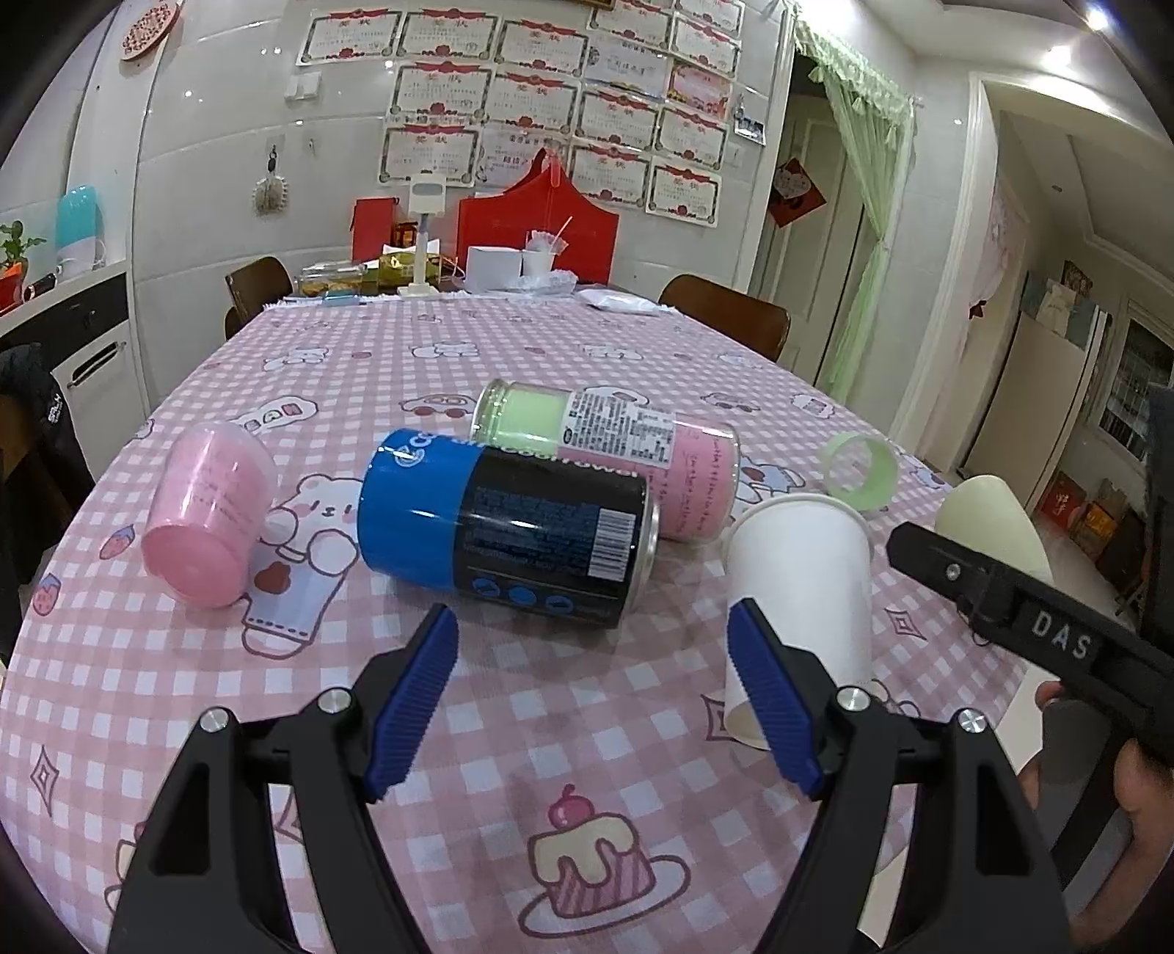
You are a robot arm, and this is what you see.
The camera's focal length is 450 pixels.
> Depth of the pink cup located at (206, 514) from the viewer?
about 13.3 cm
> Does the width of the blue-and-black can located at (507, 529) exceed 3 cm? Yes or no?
yes
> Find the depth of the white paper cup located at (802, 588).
about 14.9 cm
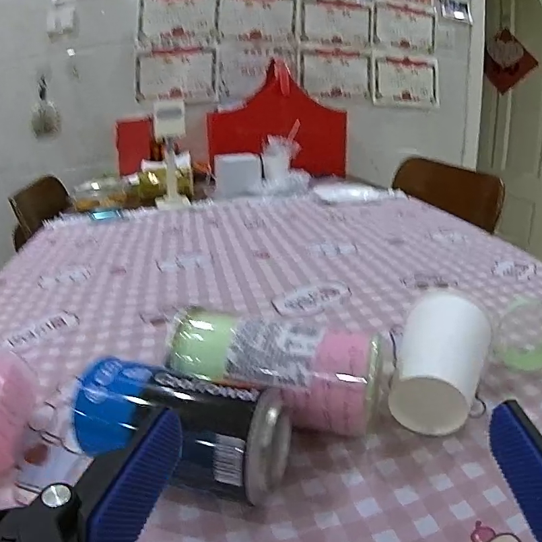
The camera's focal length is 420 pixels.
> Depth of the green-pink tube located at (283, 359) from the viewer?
about 23.9 cm
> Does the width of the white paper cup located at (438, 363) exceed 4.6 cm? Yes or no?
yes
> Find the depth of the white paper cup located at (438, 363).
about 24.7 cm
